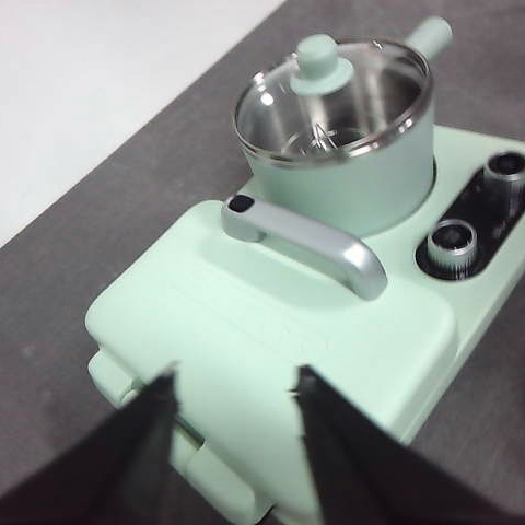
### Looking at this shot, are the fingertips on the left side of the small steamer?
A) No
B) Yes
B)

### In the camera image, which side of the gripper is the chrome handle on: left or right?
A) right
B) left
A)

